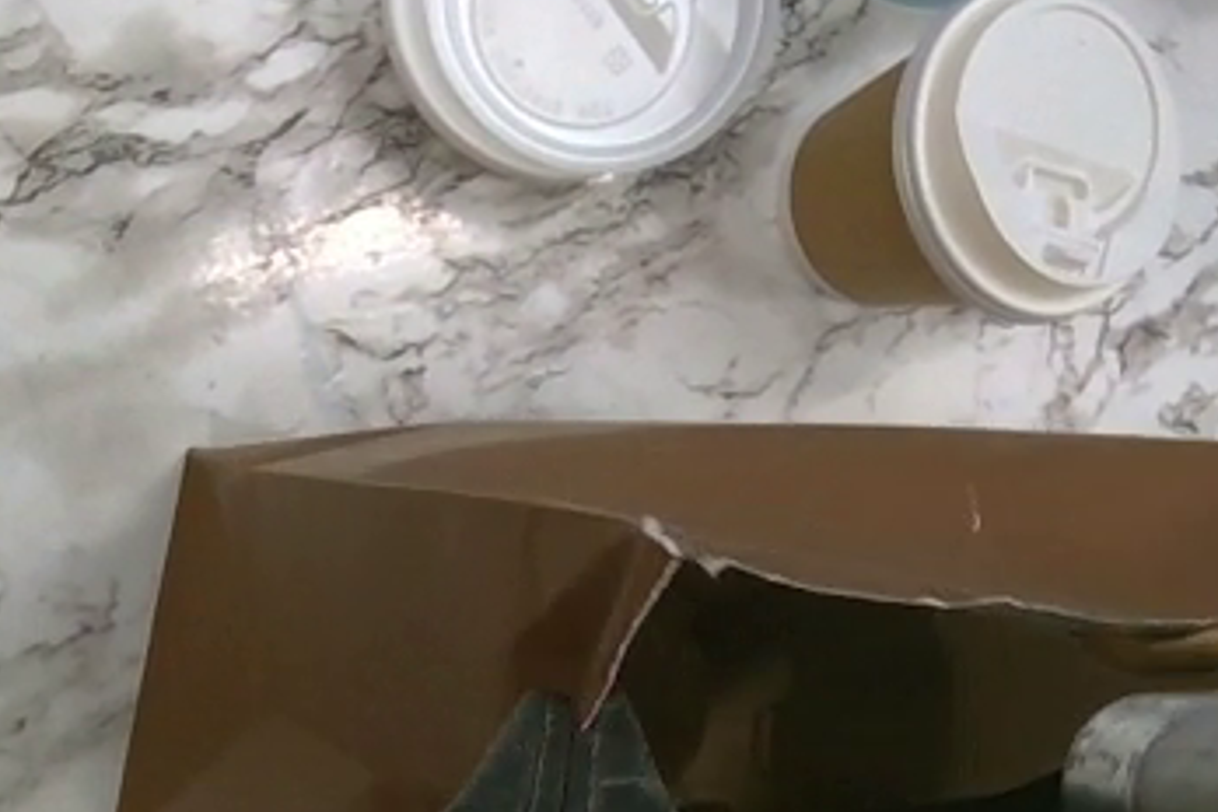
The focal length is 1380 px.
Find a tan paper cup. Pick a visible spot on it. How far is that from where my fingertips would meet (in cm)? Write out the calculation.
Where the fingertips would meet: at (577, 722), depth ≈ 14.9 cm
Tan paper cup: at (995, 180), depth ≈ 34.7 cm
Forward = object depth − fingertip depth = 34.7 − 14.9 = 19.8 cm
Right of the fingertips ≈ 9.8 cm
Down from the fingertips ≈ -11.2 cm
Total distance = √(forward² + right² + down²) = √(19.8² + 9.8² + (-11.2)²) = 24.8 cm
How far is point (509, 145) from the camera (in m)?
0.364
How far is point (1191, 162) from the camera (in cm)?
51.5
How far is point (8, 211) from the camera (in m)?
0.343
